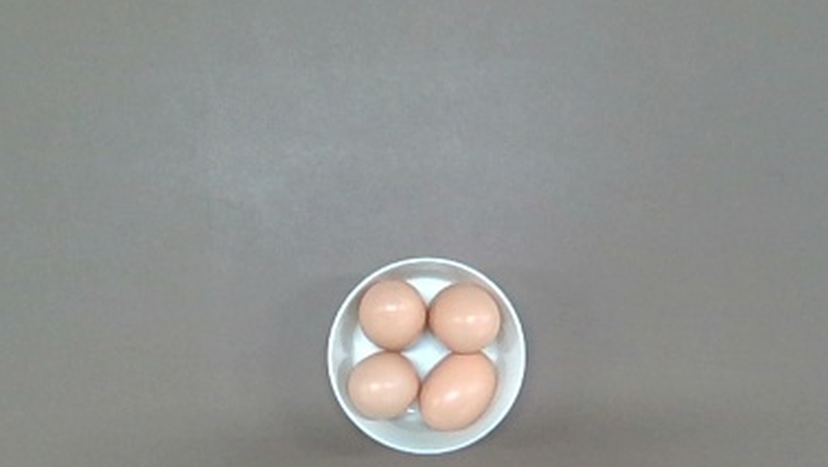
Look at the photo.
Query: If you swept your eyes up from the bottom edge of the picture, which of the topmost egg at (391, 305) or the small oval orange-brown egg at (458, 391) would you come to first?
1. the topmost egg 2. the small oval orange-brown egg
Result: 2
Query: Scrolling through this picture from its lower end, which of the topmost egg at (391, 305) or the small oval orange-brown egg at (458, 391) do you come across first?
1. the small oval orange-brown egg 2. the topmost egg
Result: 1
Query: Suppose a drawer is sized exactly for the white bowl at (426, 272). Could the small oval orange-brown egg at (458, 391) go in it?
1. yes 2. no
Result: 1
